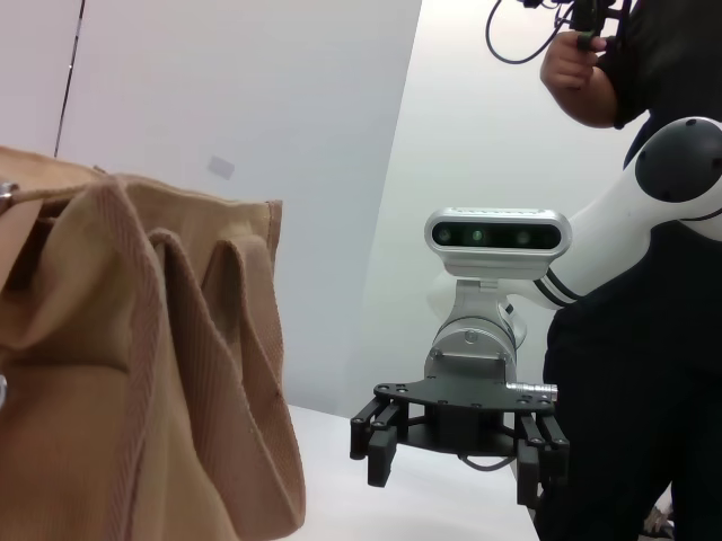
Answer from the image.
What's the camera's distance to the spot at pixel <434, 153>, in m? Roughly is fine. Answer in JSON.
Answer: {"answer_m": 1.89}
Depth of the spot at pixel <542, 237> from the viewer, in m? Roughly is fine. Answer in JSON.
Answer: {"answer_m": 0.47}
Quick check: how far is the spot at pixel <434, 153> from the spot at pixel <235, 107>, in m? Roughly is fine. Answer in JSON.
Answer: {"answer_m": 1.12}
